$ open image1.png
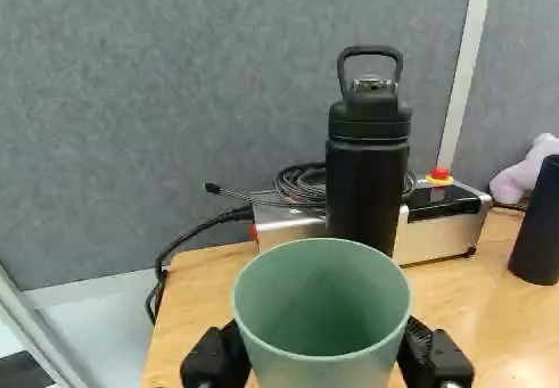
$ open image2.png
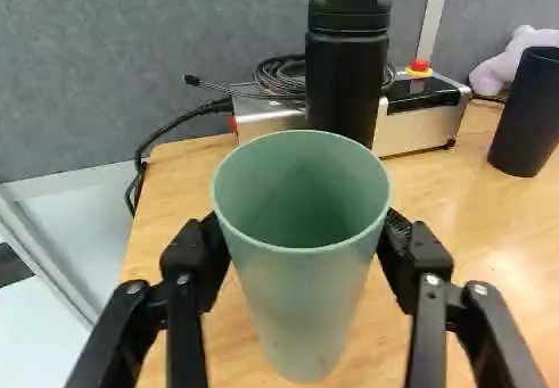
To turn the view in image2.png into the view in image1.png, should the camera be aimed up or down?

Up

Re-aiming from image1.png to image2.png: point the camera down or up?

Down

